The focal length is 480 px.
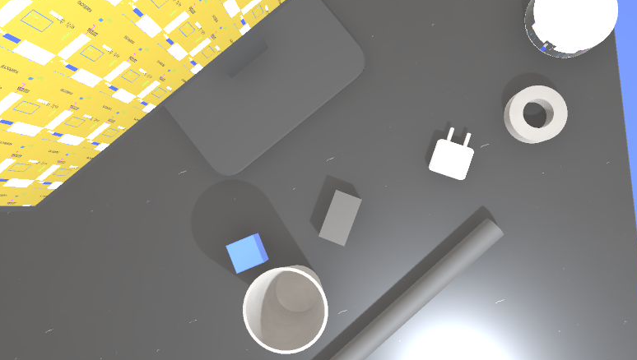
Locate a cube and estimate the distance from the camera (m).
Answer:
[247,253], 0.522 m

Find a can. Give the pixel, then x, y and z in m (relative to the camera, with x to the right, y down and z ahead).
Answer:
[570, 19], at (0.262, -0.167, 0.511)

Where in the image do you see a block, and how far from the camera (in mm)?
(340, 218), 528 mm

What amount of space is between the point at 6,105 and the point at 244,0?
0.646ft

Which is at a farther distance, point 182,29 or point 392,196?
point 392,196

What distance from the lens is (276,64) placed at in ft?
1.81

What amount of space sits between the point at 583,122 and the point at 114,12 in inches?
19.03

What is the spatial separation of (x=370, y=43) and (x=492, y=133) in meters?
0.17

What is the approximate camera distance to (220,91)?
1.823ft

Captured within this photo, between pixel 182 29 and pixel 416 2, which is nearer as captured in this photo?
pixel 182 29

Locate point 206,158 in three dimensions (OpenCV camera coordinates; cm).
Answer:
(-12.8, -2.5, 55.3)

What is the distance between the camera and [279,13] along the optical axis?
0.56m

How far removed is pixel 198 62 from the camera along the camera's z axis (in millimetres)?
442

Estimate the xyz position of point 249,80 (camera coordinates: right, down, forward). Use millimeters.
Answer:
(-79, -114, 554)

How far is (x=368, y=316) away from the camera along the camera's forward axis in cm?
54.3

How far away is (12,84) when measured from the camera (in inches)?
11.61

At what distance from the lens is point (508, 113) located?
0.53 metres

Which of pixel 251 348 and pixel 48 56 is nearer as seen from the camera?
pixel 48 56

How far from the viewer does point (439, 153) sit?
1.741 ft

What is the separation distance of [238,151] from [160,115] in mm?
106
